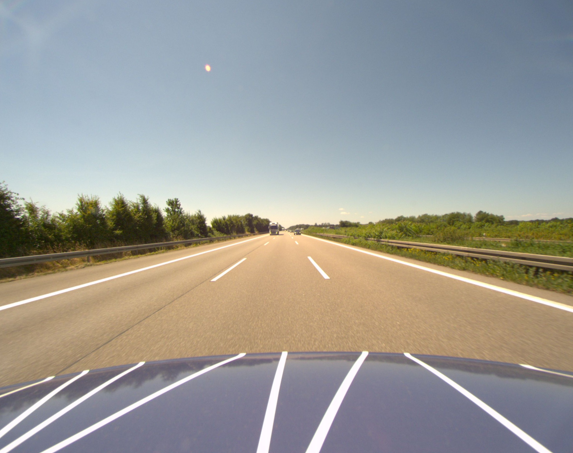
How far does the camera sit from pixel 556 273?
546cm

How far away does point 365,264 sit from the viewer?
10.6m

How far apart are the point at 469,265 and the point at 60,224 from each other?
21.7 meters

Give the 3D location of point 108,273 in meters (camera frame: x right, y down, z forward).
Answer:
(-7.66, 2.02, 10.10)

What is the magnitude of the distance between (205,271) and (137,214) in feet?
50.7

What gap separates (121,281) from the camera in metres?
8.34

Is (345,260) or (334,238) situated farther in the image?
(334,238)

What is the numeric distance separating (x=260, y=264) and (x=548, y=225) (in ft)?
135

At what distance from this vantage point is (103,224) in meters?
17.0

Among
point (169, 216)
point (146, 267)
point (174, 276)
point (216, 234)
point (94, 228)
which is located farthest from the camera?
point (216, 234)

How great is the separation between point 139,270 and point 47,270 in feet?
17.8

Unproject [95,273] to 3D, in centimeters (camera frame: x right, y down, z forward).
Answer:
(-826, 204, 1014)

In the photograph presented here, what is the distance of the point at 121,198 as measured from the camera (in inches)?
766

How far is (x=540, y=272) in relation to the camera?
19.1 ft

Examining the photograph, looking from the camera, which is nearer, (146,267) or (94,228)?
(146,267)

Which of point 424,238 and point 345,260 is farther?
point 424,238

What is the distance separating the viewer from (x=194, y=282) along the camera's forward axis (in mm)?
7874

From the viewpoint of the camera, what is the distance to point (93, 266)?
11815 millimetres

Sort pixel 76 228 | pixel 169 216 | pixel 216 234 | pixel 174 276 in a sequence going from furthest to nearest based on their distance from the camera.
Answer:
pixel 216 234 → pixel 169 216 → pixel 76 228 → pixel 174 276

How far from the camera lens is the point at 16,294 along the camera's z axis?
6.95 m

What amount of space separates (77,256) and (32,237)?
2.93 m

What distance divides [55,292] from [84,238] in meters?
11.0

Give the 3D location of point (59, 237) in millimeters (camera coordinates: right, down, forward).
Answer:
(-13146, 620, 13672)
